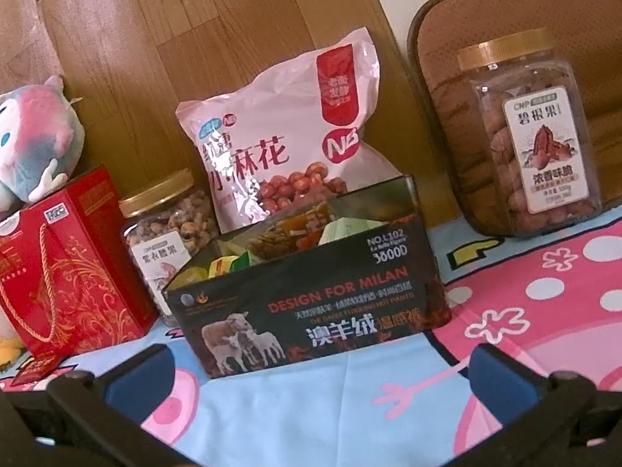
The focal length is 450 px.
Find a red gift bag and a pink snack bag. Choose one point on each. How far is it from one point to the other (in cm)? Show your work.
Red gift bag: pixel (57, 268), depth ≈ 46.7 cm
Pink snack bag: pixel (276, 140), depth ≈ 45.2 cm
Gap in the image plane ≈ 29.7 cm
Depth gap = 46.7 − 45.2 = 1.5 cm
Total distance = √(gap in the image plane² + depth gap²) = √(29.7² + 1.5²) = 29.7 cm
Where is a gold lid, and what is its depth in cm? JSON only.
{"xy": [521, 44], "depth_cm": 32.1}
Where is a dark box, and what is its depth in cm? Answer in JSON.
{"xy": [369, 287], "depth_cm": 30.3}
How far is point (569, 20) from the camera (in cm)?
41.2
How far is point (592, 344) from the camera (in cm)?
22.4
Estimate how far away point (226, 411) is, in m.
0.306
